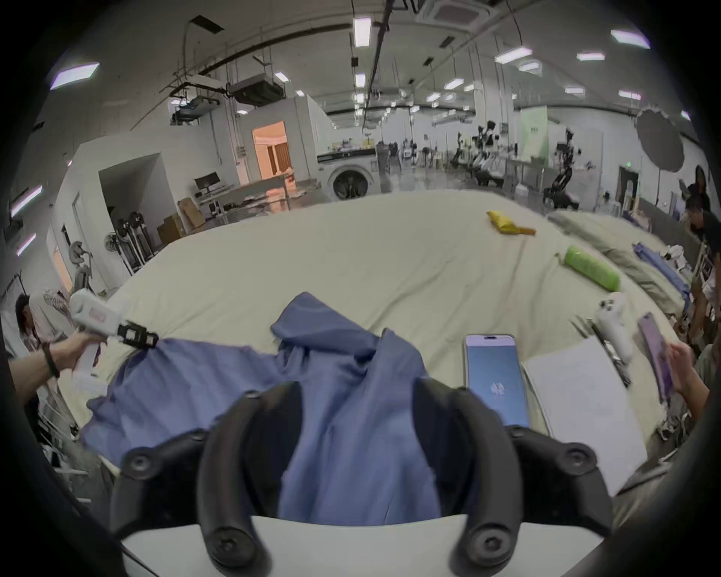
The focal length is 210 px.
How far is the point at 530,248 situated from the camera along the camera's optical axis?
419 mm

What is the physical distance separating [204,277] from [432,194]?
0.95 meters

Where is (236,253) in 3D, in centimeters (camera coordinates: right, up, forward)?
(-41.3, 12.0, 62.6)

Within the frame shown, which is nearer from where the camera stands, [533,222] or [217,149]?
[533,222]

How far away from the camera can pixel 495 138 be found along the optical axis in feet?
10.41

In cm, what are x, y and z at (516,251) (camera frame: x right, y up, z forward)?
(37.1, 9.1, 41.7)

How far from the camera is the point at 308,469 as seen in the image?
0.14 meters

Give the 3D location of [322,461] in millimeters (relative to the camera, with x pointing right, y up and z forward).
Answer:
(-36, -161, 155)

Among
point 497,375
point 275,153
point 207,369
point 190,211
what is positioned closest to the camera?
point 497,375

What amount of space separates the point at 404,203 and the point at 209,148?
7253mm

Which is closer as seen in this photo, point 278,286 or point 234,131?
point 278,286

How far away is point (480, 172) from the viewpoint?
372.8 cm

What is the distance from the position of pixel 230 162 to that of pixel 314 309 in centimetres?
720.7

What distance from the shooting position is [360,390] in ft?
0.69

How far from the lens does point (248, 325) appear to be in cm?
33.9

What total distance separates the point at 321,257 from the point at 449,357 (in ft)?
1.20

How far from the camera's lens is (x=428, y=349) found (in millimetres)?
258

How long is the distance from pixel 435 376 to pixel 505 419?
96mm

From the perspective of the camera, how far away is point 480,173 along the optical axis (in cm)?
372.6

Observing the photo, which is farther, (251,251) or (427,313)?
(251,251)

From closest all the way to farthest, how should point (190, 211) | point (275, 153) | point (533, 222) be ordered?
point (533, 222) → point (190, 211) → point (275, 153)

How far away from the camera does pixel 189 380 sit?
24.6cm

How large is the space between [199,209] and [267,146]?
3.10m
